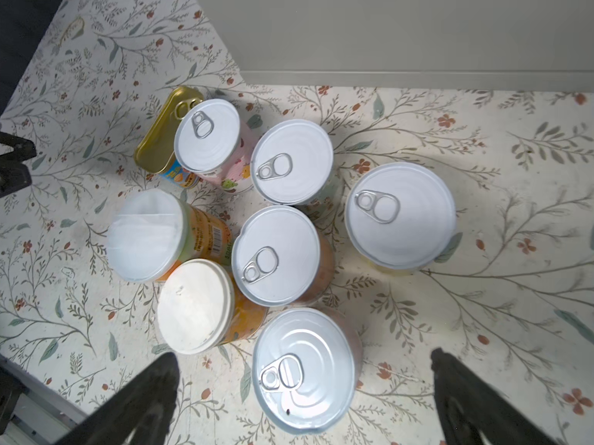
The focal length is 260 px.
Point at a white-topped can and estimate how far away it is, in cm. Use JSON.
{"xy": [306, 362], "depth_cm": 17.9}
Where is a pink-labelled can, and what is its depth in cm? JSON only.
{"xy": [214, 140], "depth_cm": 25.3}
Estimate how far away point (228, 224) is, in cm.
29.6
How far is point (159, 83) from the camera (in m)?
0.392
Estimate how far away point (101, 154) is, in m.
0.387
